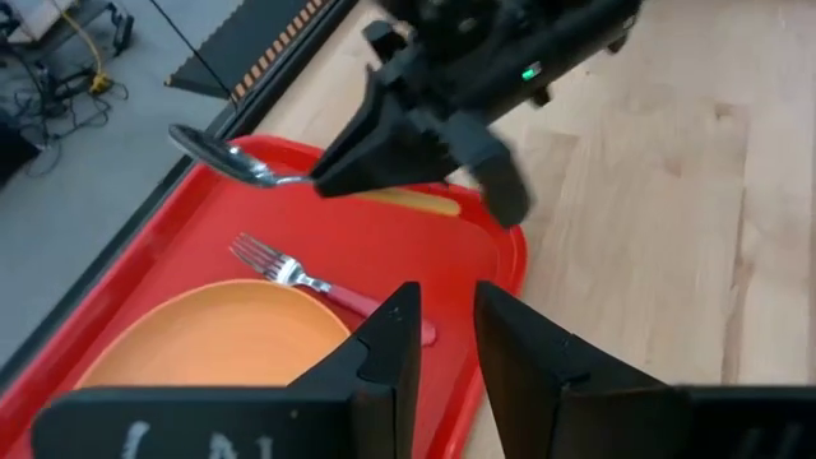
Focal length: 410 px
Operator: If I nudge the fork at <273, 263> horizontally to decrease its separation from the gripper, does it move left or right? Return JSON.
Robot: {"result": "right"}
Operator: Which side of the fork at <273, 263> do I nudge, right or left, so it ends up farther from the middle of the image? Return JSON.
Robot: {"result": "right"}
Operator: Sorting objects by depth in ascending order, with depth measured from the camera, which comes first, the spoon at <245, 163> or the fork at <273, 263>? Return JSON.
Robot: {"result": "the spoon"}
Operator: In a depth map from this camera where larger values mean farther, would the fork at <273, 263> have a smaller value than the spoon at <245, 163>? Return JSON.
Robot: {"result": "no"}
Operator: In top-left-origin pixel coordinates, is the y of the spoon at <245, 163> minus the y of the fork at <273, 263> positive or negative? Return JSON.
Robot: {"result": "negative"}
